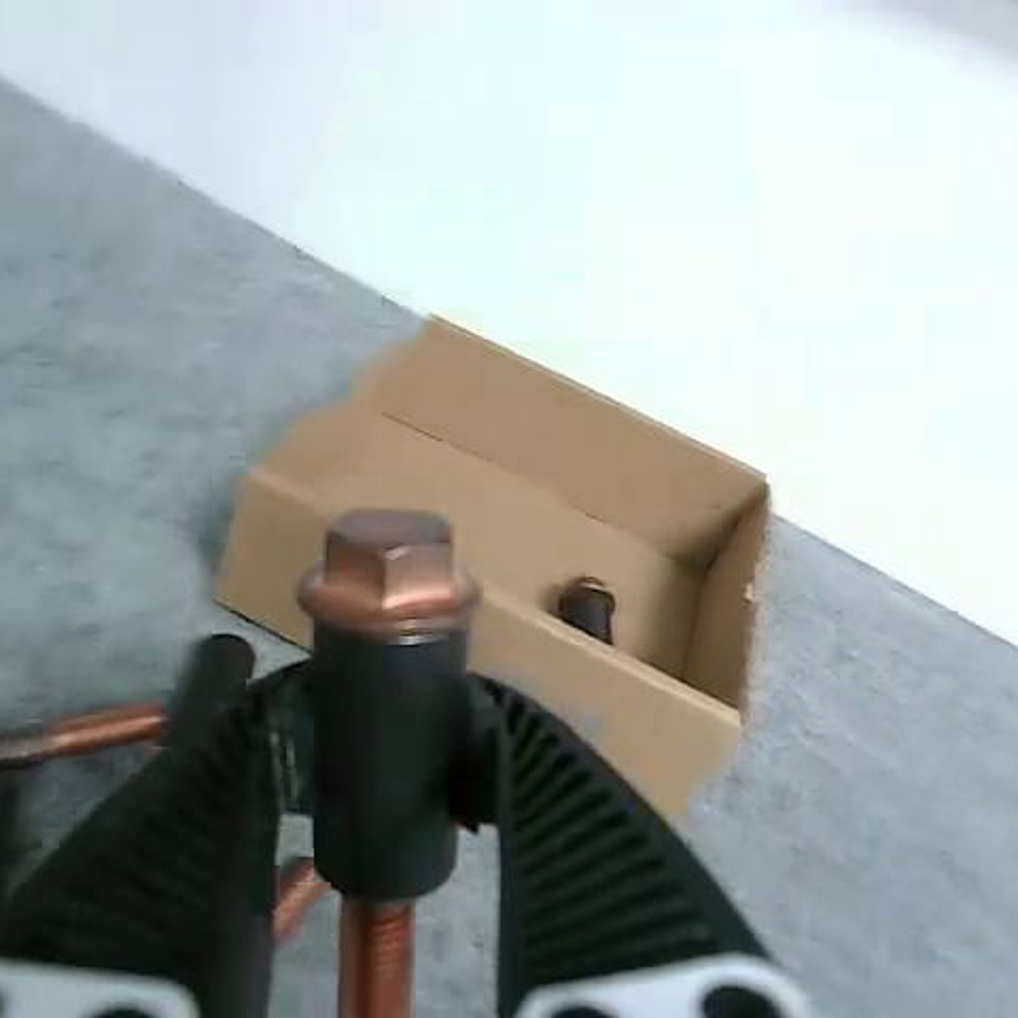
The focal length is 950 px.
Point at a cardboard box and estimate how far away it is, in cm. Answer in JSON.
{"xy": [554, 482], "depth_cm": 39.3}
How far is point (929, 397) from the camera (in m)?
0.411
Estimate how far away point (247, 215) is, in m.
0.524
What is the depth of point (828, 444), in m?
0.436
